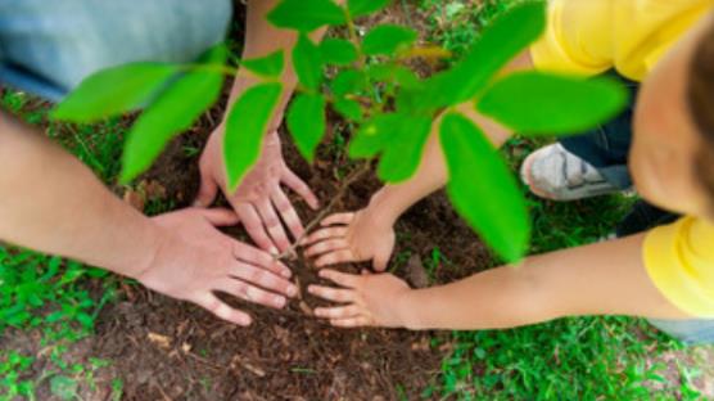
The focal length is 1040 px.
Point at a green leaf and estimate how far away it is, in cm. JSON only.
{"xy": [484, 188], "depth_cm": 83.6}
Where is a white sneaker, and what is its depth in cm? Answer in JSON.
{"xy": [563, 175], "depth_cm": 159.2}
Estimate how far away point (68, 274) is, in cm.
145.5
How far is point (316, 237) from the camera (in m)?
1.511
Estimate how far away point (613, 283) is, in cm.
126.6
